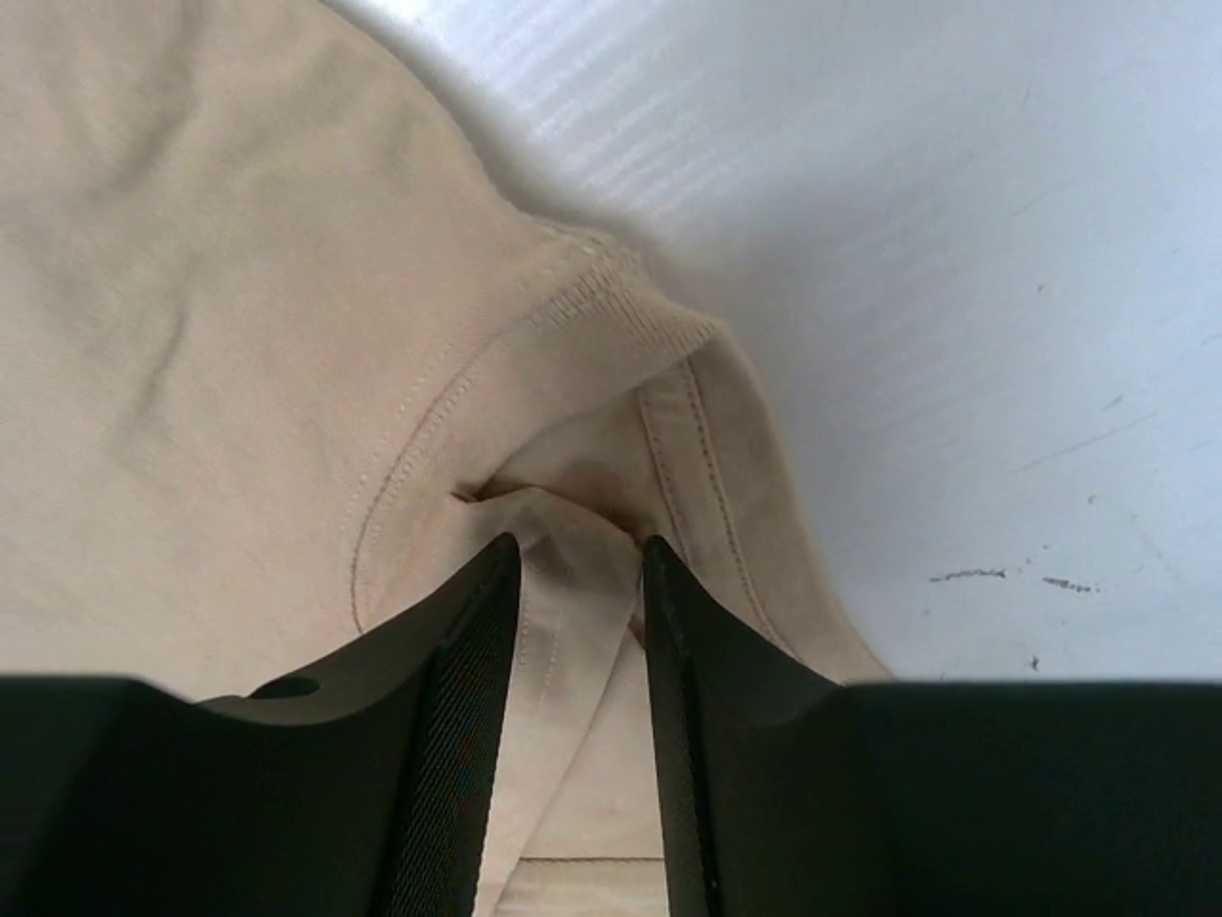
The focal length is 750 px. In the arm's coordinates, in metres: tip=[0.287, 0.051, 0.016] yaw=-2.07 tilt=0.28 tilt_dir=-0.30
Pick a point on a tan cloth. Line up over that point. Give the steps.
Tan cloth: pixel (302, 367)
Spot straight below the gripper: (581, 544)
Offset right in the picture ~ -0.050 m
Offset up in the picture ~ 0.038 m
Picture right, in the arm's axes = (cos(yaw), sin(yaw)) = (cos(-2.07), sin(-2.07)) = (-0.479, -0.878)
Picture up, in the arm's axes = (-sin(yaw), cos(yaw)) = (0.878, -0.479)
Move = offset right * picture right + offset up * picture up = -0.050 * (-0.479, -0.878) + 0.038 * (0.878, -0.479) = (0.057, 0.026) m
Goal = tip + move = (0.287, 0.051) + (0.057, 0.026) = (0.344, 0.077) m
Distance to move = sqrt(0.057**2 + 0.026**2) = 0.063 m
Lined up to begin with (within 0.02 m)? 0.063 >= 0.02, so no
